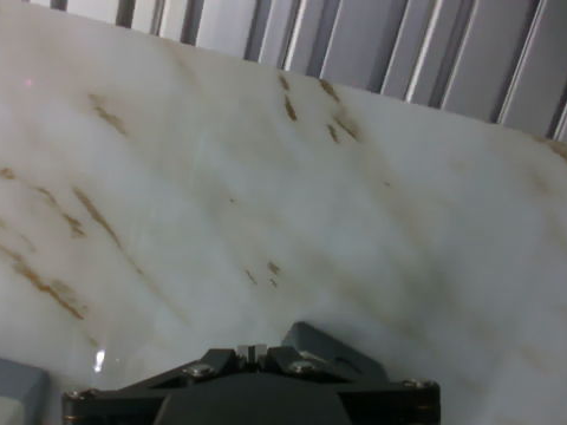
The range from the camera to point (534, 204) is 36 cm.
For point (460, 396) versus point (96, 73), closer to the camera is point (96, 73).
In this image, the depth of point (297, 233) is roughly 36 cm.
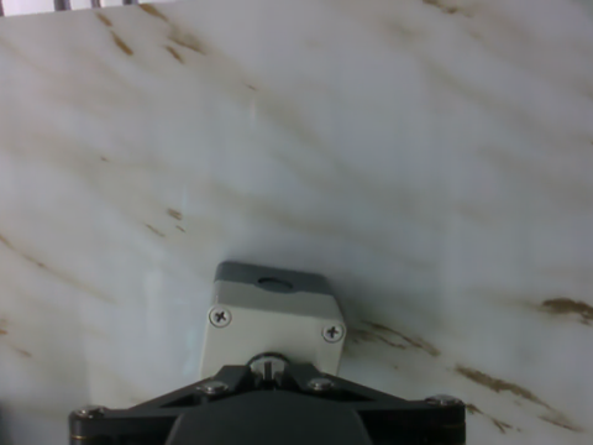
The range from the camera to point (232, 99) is 35 cm.
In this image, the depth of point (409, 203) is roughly 37 cm.
